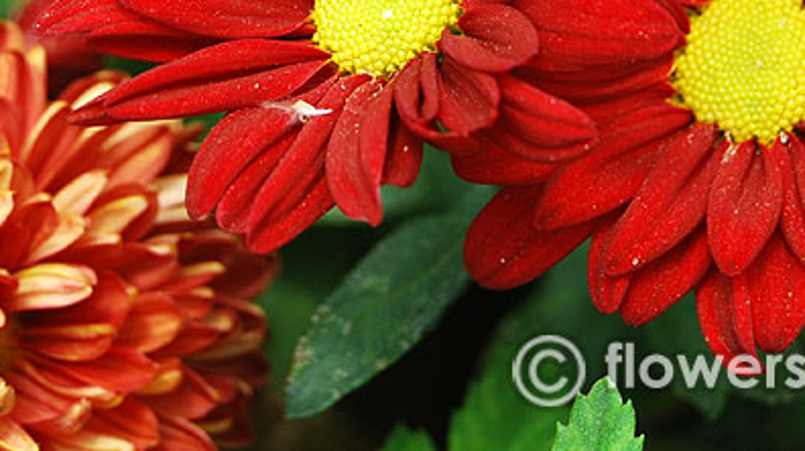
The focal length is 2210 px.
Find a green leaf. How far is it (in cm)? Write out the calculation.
Pixel: (379, 311)
Opposite edges: (287, 413), (468, 208)
Span in pixels = √((468 - 287)² + (413 - 208)²) = 273 px
Real span ≈ 3.0 cm
Distance from the camera = focal length × real span / span in pixels = 2210 × 3.0 / 273 = 24.3 cm
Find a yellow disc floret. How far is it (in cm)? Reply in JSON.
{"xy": [753, 63], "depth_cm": 21.7}
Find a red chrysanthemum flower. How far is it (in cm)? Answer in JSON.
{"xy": [779, 70], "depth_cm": 21.8}
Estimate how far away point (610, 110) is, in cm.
21.1
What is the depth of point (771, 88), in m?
0.217
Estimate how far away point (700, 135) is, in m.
0.215
